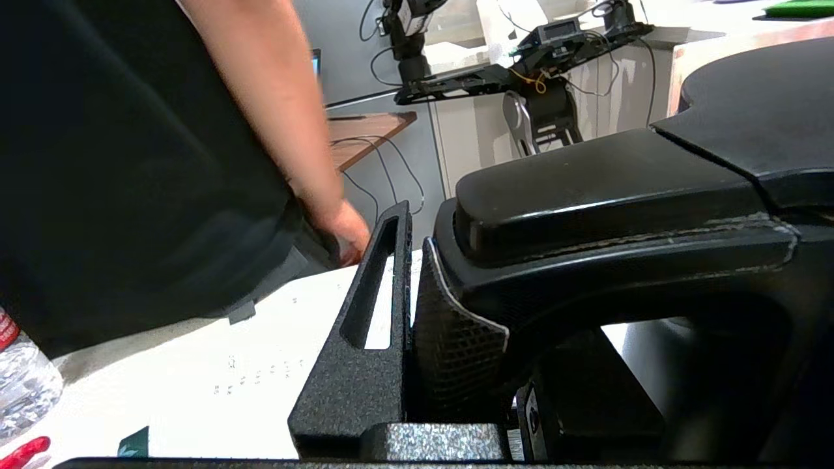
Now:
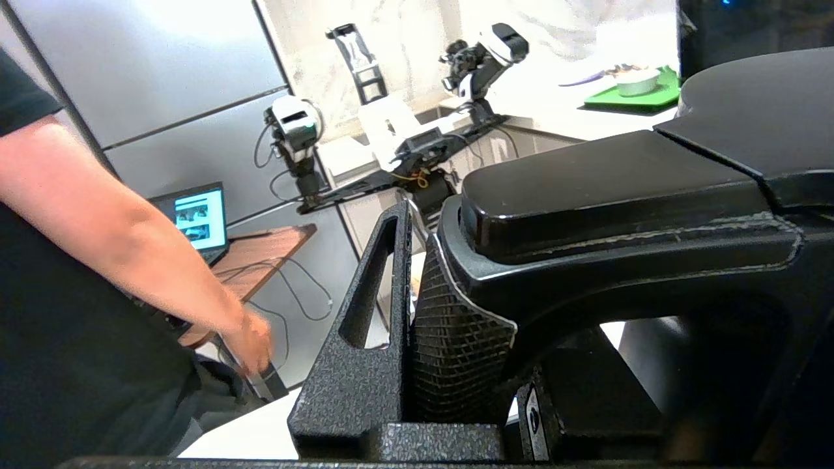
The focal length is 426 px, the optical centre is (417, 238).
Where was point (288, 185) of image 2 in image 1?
[390, 68]
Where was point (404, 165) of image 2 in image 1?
[526, 60]
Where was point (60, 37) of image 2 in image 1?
out of view
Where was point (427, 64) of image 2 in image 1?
out of view
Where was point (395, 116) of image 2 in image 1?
[521, 6]
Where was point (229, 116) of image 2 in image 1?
out of view
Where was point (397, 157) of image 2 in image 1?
[519, 52]
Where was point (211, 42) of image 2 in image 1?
out of view
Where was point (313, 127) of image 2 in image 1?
out of view
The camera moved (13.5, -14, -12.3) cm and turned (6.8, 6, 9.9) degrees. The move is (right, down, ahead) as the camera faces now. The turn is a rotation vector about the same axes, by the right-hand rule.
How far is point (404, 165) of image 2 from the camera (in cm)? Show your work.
In image 1: (526, 60)
Lens distortion: small
Corrected for the turn = (526, 60) rotated by (-6.8, -6, -9.9) degrees = (450, 108)
Shift in y = 108 - 165 = -57 px
Pixels from centre = 108 - 238 = -130 px
Depth = (focal length * move down - pixels from centre * move ahead) / shift = (426 * (-14) - (-130) * (-12.3)) / (-57) = (-5964 - 1599) / (-57) = -7563 / (-57) = 132.7 cm
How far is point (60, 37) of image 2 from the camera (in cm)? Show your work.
In image 1: out of view, so can't triangulate
Depth ~ 117.1 cm
